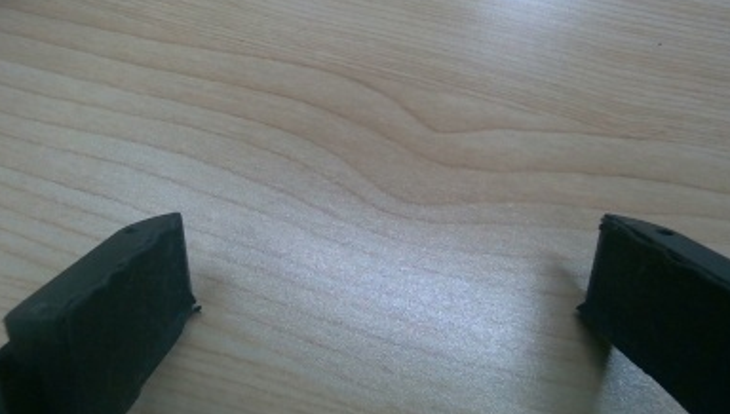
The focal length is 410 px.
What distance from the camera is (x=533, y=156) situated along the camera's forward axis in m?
0.116

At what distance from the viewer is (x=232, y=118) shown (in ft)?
0.391

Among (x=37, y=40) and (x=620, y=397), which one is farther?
(x=37, y=40)

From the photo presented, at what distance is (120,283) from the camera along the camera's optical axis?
59 millimetres

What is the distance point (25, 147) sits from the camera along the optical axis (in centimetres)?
11.3

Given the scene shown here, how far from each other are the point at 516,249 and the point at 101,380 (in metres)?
0.089

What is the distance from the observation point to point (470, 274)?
101 mm

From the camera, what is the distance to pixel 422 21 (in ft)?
0.458

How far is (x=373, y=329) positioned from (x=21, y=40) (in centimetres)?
14.7

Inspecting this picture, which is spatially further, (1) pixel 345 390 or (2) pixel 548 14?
(2) pixel 548 14

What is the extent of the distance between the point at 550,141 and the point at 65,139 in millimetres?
138

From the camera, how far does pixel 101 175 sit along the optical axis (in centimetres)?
11.0

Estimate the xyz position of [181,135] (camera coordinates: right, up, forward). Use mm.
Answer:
(-52, 20, 116)

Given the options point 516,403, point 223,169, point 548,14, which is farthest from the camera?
point 548,14

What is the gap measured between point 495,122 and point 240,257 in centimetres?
8.0

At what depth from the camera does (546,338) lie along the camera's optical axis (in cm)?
9.4

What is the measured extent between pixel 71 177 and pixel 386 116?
0.292 ft

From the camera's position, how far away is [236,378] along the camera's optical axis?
88 mm

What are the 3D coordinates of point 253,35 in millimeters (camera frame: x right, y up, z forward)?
(-37, 57, 135)

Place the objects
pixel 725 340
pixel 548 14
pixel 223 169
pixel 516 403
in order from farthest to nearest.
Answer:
pixel 548 14
pixel 223 169
pixel 516 403
pixel 725 340

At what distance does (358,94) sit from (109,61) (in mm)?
81

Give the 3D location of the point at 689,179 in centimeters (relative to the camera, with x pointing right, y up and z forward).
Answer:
(8.8, 0.8, 11.5)

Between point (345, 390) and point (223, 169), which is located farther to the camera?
point (223, 169)
